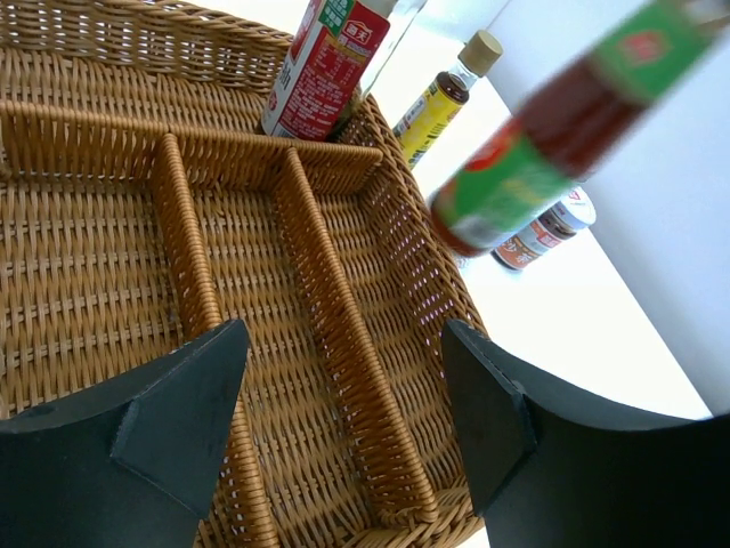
Q: For alignment with the yellow-capped sauce bottle at (439, 103), is a left correction of the hand required?
A: No.
Q: What lateral offset do the fingertips have to make up to be aligned with the red-labelled bottle at (568, 125), in inches? Number only. Count left as positive.
A: -4.4
Q: What's the along-axis gap between the gripper tips and the yellow cap at (480, 54), in inches? Number only.
A: 11.5
Q: Is the fingertip distance to the small jar at (572, 216) shorter than 22 inches?
A: Yes.
Q: how much to nudge the hand left or right for the yellow cap at (480, 54)
I need it in inches. Number only. Count left as positive.
A: -4.2
Q: how far is the yellow-capped sauce bottle at (439, 103) in front of gripper along the direction its pointing
I need it in inches. Number only.
A: 11.5
